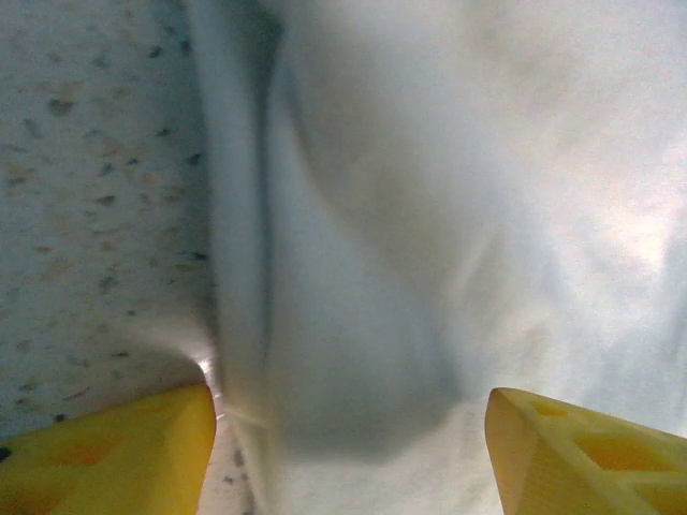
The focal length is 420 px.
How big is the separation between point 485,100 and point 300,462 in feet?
0.34

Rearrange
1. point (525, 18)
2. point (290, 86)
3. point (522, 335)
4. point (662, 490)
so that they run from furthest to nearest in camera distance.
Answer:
point (522, 335), point (525, 18), point (290, 86), point (662, 490)

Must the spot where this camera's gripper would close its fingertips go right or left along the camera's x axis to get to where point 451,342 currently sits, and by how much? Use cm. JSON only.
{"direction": "right", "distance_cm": 2.9}

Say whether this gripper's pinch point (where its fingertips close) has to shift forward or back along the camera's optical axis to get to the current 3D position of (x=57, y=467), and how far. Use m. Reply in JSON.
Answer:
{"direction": "back", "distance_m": 0.033}

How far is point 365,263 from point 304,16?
0.05 metres

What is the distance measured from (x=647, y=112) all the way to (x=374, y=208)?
0.341 ft

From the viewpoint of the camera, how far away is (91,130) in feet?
0.23

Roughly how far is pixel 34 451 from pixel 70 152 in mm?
47

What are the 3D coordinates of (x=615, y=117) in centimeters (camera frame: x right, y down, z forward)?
(8.4, -4.3, 12.8)

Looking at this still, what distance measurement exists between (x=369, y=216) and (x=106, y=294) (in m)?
0.06

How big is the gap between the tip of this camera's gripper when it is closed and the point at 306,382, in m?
0.01

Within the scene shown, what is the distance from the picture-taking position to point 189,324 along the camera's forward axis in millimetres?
86

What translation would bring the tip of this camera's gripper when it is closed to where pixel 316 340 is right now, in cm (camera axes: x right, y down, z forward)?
(-0.8, -1.4, 0.7)

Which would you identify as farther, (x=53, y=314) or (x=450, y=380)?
(x=450, y=380)

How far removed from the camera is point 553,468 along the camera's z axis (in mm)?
65

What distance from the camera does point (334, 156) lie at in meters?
0.09

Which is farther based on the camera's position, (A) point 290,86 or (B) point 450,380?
(B) point 450,380

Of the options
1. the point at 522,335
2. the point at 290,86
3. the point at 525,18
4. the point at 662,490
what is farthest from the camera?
the point at 522,335

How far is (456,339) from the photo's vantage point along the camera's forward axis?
0.12 meters

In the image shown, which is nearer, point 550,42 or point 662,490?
point 662,490

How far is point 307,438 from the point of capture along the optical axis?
105 millimetres

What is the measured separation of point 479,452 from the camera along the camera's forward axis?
131 millimetres

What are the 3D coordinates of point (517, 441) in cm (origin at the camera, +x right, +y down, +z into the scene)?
(3.3, 3.4, 7.7)

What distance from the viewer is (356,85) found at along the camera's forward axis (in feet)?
0.29

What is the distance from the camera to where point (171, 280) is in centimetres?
8.2

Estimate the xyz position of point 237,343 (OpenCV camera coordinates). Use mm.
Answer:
(-23, 19, 92)

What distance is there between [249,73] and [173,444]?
69 millimetres
